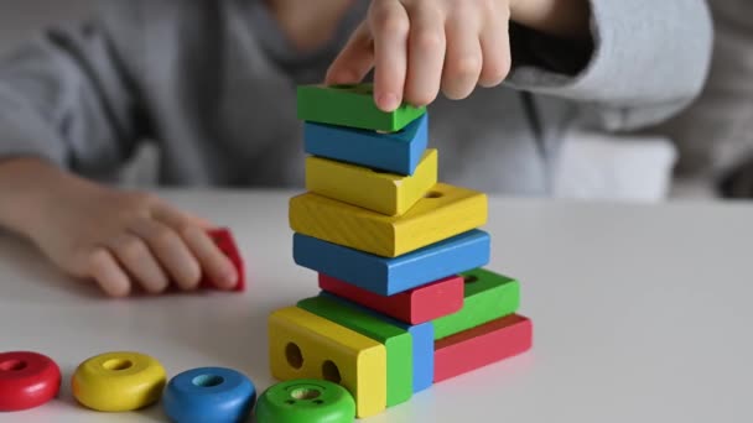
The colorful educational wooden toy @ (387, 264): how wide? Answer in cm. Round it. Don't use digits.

Nine centimetres

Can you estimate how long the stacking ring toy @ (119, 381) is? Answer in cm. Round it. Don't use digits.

Four centimetres

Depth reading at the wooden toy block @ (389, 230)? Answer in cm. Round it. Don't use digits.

Sixty-three centimetres

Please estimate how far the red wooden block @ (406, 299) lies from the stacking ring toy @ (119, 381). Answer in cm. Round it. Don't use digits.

Twelve centimetres

